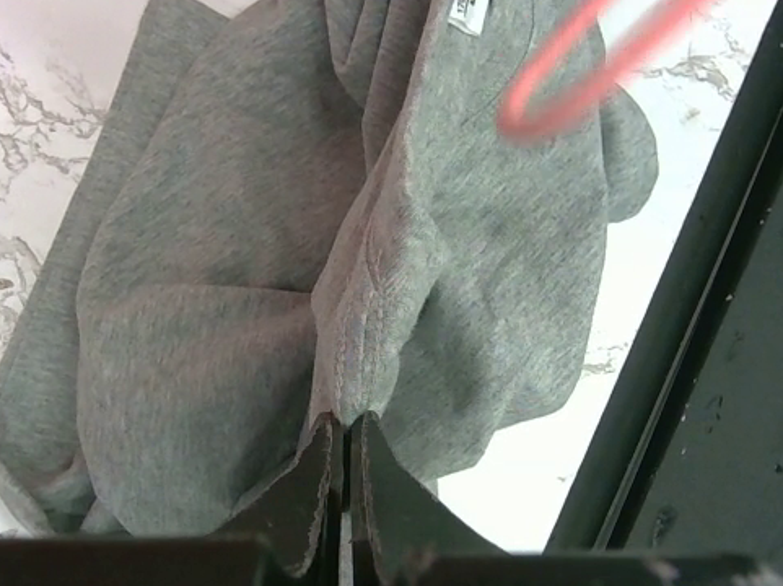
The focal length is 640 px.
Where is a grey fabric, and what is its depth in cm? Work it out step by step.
Location: (301, 244)
Endpoints: (56, 244), (604, 244)
Size in the image = 604 - 56 = 548 px
Physical size ≈ 20.9 cm
Distance = focal length * physical size / size in the image = 640 * 20.9 / 548 = 24.4 cm
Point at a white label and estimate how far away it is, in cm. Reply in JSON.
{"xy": [471, 2], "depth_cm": 18.5}
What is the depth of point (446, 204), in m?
0.224
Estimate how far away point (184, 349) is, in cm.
22.8
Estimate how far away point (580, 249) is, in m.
0.224
